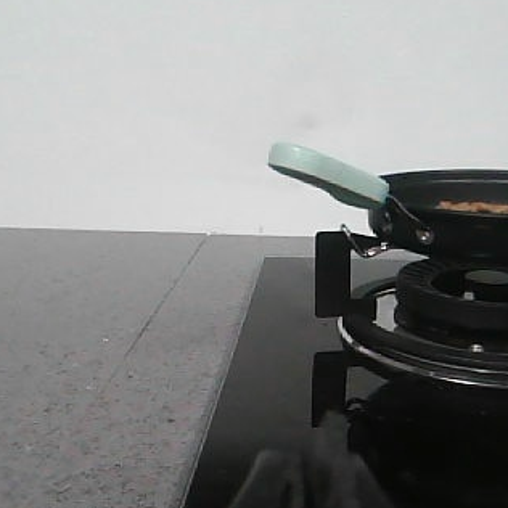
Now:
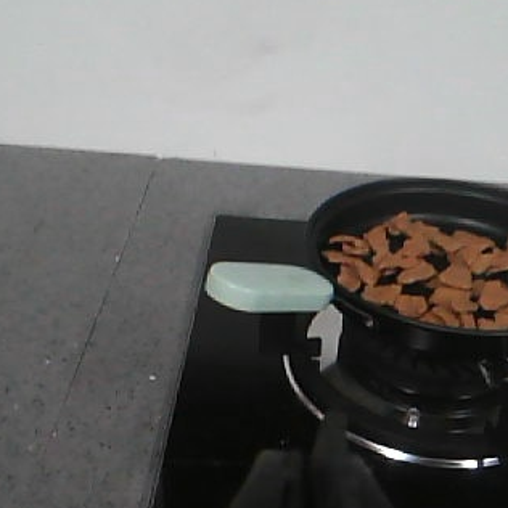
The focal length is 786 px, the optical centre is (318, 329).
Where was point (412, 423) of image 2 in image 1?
[475, 350]
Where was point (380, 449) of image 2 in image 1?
[445, 377]
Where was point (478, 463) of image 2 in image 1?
out of view
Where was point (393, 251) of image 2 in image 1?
hidden
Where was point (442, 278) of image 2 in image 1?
hidden
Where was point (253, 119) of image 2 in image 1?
[296, 193]
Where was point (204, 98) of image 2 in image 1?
[251, 176]
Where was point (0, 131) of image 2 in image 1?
[64, 218]
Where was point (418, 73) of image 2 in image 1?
[448, 139]
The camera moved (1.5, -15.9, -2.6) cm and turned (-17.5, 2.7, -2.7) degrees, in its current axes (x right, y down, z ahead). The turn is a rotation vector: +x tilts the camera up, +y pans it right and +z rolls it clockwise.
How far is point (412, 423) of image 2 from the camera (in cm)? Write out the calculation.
Same point in image 1: (475, 350)
Lens distortion: small
With the camera's turn undone = (475, 350) rotated by (17.5, -2.7, 2.7) degrees = (446, 112)
Disparity in y = 112 - 423 = -311 px
Pixels from centre = 112 - 329 = -217 px
Depth = (focal length * move down - pixels from centre * move ahead) / disparity = (786 * (-15.9) - (-217) * (-2.6)) / (-311) = (-12497.4 - 564.2) / (-311) = -13061.6 / (-311) = 42.0 cm
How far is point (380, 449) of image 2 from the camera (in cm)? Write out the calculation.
Same point in image 1: (445, 377)
Lens distortion: small
With the camera's turn undone = (445, 377) rotated by (17.5, -2.7, 2.7) degrees = (413, 139)
Disparity in y = 139 - 449 = -310 px
Pixels from centre = 139 - 329 = -190 px
Depth = (focal length * move down - pixels from centre * move ahead) / disparity = (786 * (-15.9) - (-190) * (-2.6)) / (-310) = (-12497.4 - 494) / (-310) = -12991.4 / (-310) = 41.9 cm
